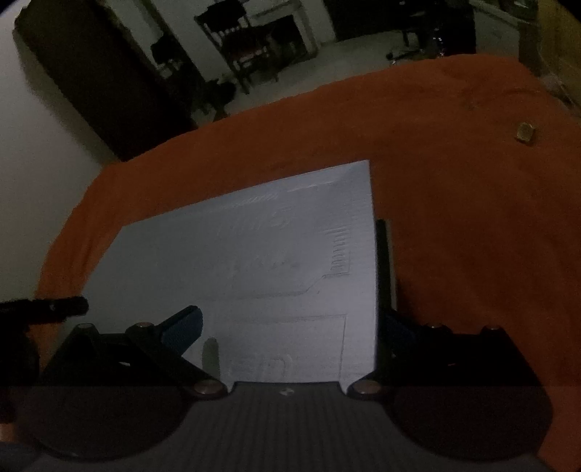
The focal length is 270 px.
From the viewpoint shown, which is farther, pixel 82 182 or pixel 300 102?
pixel 82 182

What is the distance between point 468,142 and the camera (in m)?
0.40

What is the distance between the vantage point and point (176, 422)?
0.05 m

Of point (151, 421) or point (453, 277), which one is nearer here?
point (151, 421)

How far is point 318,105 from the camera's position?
26.10 inches

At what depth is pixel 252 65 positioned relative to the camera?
7.810 feet

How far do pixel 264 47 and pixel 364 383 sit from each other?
8.871 ft

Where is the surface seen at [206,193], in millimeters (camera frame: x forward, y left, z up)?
(621, 206, 121)

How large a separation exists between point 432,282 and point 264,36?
259.4 centimetres

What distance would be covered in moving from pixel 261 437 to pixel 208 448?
0.037 feet

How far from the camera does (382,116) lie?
534 mm

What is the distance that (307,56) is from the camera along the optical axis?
2.26m

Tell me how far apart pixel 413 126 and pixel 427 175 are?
5.84 inches

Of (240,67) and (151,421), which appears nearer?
(151,421)

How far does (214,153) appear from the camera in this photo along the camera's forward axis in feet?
2.40

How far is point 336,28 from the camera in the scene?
2154mm

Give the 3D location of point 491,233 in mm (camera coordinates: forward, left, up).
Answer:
(308, -279, 16)
